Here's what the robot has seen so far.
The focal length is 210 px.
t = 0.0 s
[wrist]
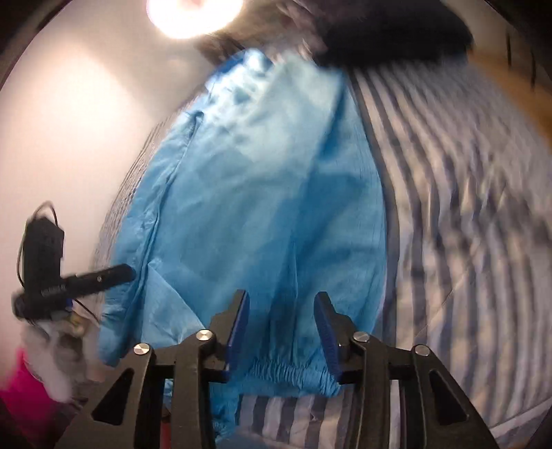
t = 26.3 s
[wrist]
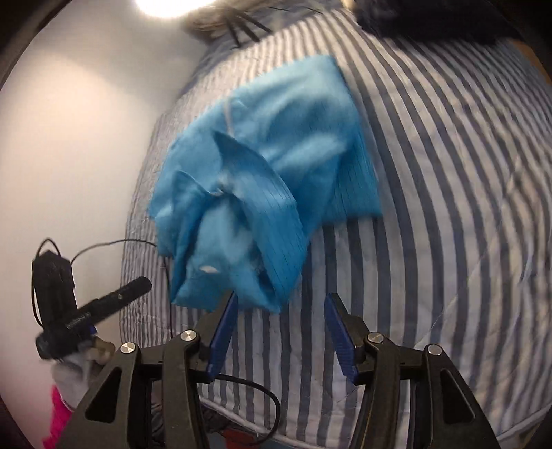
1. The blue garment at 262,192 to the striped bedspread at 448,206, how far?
Approx. 15.2 centimetres
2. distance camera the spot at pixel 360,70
Approx. 19.8 centimetres
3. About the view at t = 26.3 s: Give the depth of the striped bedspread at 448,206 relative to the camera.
Approx. 12.8 centimetres
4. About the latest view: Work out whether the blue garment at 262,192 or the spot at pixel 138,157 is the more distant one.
The spot at pixel 138,157
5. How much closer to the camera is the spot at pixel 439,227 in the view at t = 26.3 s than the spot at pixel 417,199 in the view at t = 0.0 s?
2.8 centimetres
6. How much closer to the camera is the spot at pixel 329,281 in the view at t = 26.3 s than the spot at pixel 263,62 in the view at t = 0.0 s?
21.3 centimetres
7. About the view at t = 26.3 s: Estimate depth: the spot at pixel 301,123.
Approx. 18.2 centimetres
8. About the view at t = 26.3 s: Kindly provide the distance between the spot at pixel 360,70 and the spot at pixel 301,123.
Approx. 14.3 centimetres
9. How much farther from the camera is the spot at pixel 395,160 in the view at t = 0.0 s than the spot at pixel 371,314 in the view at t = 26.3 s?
3.3 centimetres
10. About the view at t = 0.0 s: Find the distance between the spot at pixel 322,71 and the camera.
Approx. 27.1 centimetres
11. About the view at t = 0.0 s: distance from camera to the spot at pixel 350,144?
Approx. 20.1 centimetres
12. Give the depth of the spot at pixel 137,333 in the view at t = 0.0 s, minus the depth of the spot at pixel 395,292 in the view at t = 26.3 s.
9.4 centimetres
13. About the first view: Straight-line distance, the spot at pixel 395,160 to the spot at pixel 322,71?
Approx. 22.6 centimetres
